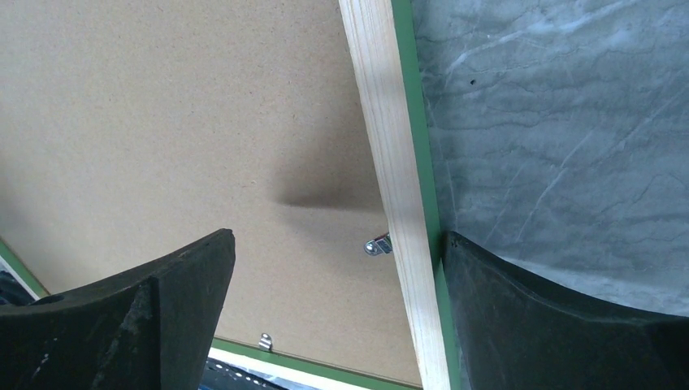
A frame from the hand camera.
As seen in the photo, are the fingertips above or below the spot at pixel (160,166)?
The fingertips appear below the spot at pixel (160,166) in the photo.
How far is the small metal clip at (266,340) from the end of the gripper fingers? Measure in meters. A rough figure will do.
I'd put it at 0.14 m.
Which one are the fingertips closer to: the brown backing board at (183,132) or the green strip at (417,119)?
It's the green strip that's closer.
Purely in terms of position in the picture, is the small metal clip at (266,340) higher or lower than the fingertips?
The small metal clip at (266,340) is lower in the picture.
